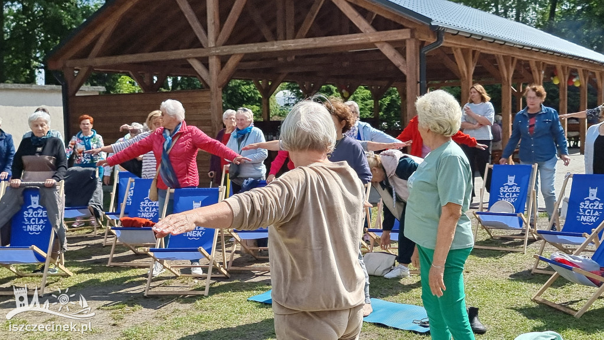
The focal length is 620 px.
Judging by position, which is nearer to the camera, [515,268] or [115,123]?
[515,268]

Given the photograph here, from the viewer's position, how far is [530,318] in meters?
4.41

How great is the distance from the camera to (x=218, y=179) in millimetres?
9242

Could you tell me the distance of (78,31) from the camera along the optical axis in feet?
42.8

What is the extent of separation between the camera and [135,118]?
13141mm

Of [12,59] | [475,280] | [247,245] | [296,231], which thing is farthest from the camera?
[12,59]

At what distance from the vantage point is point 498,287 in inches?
206

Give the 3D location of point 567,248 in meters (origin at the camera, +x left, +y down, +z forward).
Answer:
(-2.73, 0.81, 6.38)

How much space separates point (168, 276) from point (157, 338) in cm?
189

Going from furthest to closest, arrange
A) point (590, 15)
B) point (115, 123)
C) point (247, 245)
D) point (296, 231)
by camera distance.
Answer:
point (590, 15) > point (115, 123) > point (247, 245) > point (296, 231)

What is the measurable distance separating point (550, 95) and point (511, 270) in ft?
89.2

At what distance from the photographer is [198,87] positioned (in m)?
32.2

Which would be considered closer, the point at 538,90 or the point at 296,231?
the point at 296,231

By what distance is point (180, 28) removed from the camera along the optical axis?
553 inches

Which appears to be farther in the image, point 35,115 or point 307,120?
point 35,115

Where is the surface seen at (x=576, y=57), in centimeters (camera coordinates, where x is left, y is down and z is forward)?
(-769, -315, 1738)

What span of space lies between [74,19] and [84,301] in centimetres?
2189

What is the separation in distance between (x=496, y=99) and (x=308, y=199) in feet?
101

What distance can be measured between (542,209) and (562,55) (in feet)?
28.6

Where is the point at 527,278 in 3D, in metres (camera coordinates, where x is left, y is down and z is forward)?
(-2.02, 0.97, 5.56)

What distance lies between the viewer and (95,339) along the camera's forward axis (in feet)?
14.1

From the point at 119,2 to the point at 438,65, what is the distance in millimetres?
10399

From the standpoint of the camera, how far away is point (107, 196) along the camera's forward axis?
40.6ft
